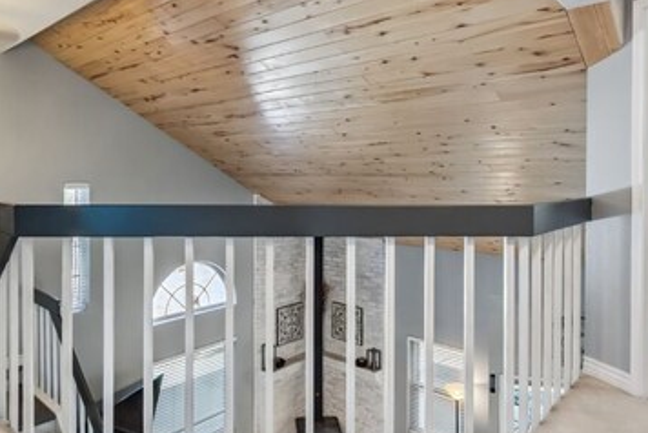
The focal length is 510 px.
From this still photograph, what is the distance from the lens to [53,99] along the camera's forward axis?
4.70m

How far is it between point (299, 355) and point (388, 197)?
3.24 m

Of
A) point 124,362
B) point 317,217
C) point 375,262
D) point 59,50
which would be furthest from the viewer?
point 375,262

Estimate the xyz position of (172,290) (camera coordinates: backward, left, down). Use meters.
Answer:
(-6.16, 1.87, 0.89)

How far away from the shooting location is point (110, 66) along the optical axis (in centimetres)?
450

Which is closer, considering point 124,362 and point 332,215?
point 332,215

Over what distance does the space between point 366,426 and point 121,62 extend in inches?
216

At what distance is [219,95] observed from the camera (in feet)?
14.5

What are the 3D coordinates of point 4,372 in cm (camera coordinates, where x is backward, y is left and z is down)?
(-203, 131, 63)

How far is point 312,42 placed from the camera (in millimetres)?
3347

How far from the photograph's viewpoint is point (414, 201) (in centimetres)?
517

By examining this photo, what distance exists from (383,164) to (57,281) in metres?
3.33

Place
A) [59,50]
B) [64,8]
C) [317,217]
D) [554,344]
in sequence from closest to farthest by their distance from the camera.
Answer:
[317,217]
[554,344]
[64,8]
[59,50]

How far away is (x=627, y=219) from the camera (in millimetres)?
2625

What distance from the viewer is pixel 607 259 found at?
9.01 ft

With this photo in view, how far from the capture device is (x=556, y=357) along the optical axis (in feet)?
8.04

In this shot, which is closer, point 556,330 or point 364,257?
point 556,330

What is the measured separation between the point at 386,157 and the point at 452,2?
2.01 meters

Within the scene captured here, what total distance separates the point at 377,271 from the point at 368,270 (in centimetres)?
12

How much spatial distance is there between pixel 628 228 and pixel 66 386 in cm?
261

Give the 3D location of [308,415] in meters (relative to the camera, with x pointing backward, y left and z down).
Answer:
(-2.03, 0.07, 0.77)

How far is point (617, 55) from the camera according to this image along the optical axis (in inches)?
103
